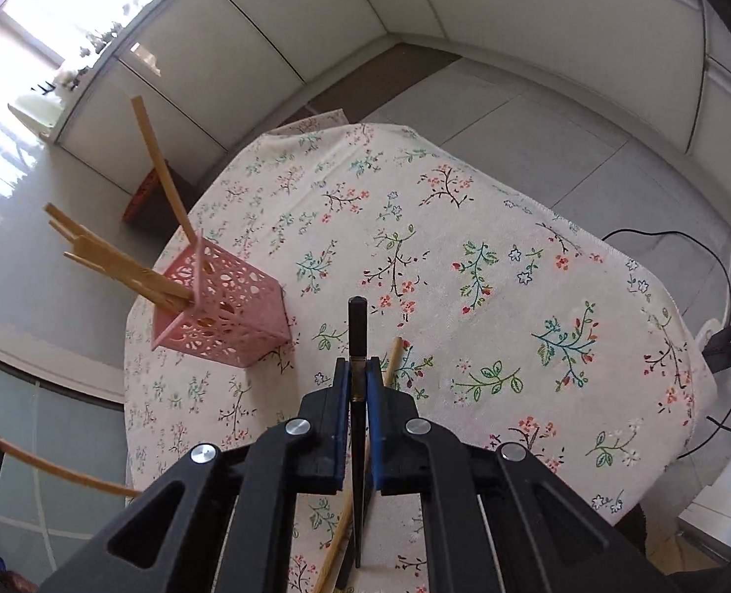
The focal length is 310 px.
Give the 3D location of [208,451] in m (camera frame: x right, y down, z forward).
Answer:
(-0.041, 0.040, 0.064)

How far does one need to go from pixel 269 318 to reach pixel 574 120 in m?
0.709

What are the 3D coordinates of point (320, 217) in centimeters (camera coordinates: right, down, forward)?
(-4.5, -8.0, 29.7)

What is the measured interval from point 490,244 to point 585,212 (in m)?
0.367

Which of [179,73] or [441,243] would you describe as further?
[179,73]

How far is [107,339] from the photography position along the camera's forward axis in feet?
1.777

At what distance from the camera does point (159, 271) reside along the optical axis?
46.0cm

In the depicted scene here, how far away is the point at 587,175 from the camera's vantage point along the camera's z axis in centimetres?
42.0

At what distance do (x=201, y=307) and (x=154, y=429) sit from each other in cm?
28.9

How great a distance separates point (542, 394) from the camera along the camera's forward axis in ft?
0.493

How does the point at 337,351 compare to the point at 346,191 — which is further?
the point at 346,191

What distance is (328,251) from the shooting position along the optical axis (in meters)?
0.273

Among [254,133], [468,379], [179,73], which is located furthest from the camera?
[254,133]

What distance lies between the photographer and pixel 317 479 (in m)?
0.063

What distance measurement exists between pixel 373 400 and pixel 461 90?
0.855 m

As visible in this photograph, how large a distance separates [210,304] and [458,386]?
17.1 centimetres

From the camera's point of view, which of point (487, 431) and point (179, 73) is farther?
point (179, 73)

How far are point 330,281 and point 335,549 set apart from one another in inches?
8.46

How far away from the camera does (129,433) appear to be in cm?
35.3

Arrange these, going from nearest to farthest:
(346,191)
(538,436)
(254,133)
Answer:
(538,436), (346,191), (254,133)

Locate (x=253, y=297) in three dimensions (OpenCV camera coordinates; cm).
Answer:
(-9.1, 0.1, 23.7)

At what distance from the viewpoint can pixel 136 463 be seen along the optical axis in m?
0.317

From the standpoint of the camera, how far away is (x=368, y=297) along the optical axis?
0.770 ft
